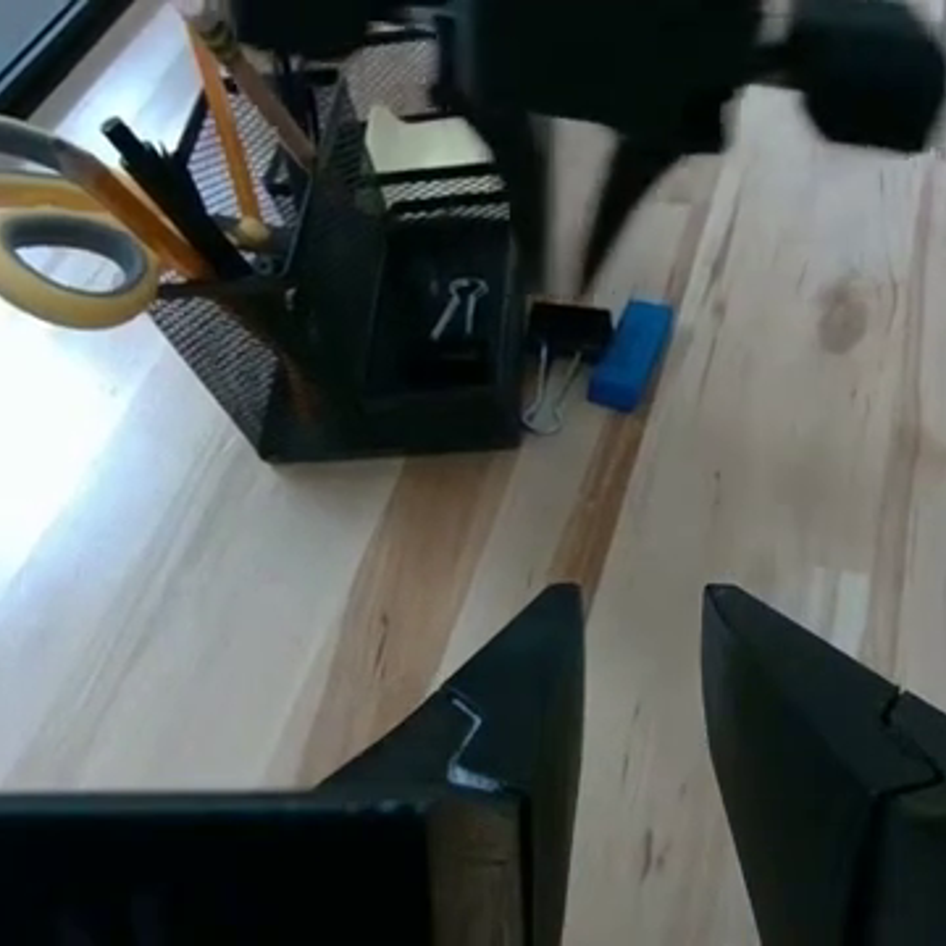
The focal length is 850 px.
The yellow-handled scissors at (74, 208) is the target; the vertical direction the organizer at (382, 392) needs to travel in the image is up.
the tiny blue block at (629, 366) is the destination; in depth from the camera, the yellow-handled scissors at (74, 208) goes farther
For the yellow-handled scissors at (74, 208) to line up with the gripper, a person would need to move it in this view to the right.
